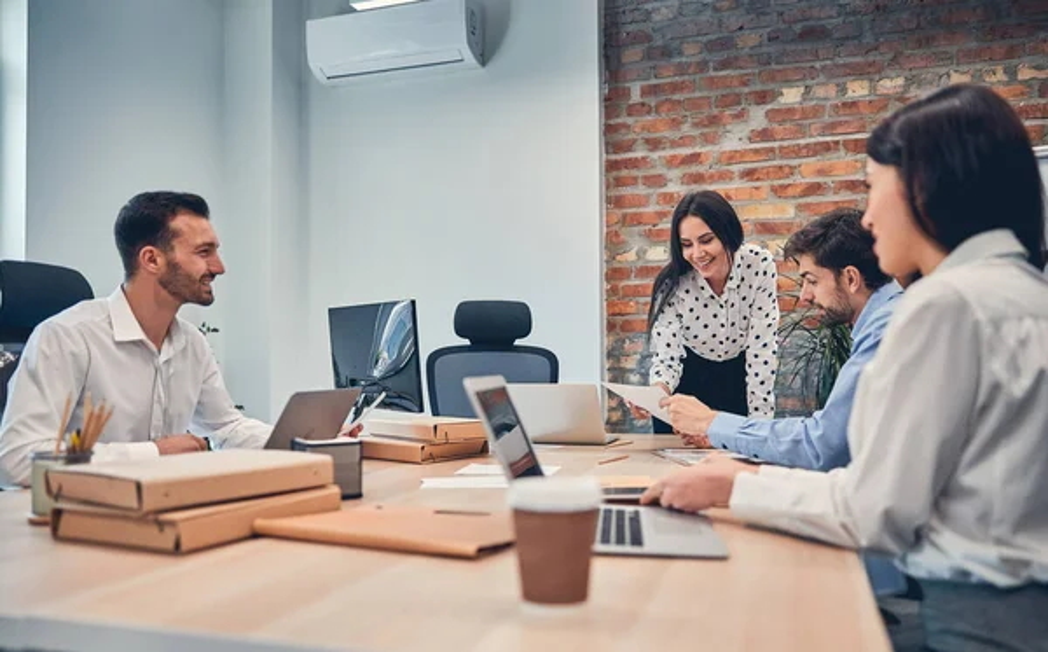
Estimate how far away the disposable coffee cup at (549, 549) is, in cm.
75.7
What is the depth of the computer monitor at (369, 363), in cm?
221.3
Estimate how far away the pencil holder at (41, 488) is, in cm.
115.4
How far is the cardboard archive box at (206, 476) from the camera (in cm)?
106.8
